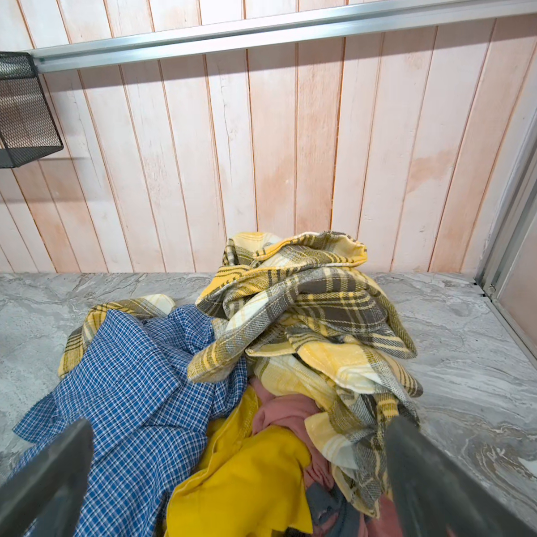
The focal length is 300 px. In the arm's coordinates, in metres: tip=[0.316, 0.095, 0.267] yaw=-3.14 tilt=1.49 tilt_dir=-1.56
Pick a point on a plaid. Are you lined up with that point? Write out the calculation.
Plaid: pixel (313, 323)
Spot straight below the gripper: below the image
Gap right in the image ≈ 0.056 m
Gap up in the image ≈ 0.139 m
Image right, in the arm's axes = (cos(yaw), sin(yaw)) = (cos(-3.14), sin(-3.14)) = (-1.000, -0.002)
Image up, in the arm's axes = (-sin(yaw), cos(yaw)) = (0.002, -1.000)
Move = gap right × image right + gap up × image up = 0.056 × (-1.000, -0.002) + 0.139 × (0.002, -1.000) = (-0.056, -0.139) m
New position = tip + move = (0.316, 0.095) + (-0.056, -0.139) = (0.260, -0.044) m
Distance to move = √((-0.056)² + (-0.139)²) = 0.150 m
Lined up (within 0.02 m)? 0.150 ≥ 0.02, so no
